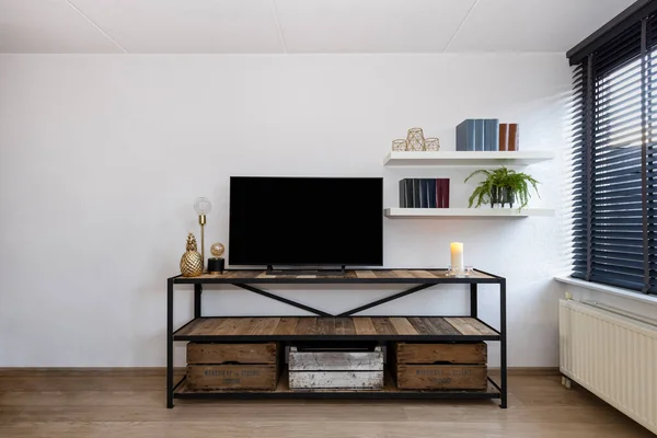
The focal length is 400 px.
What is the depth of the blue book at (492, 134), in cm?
242.2
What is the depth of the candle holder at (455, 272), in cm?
231.2
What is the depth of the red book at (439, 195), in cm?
243.8
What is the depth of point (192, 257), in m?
2.299
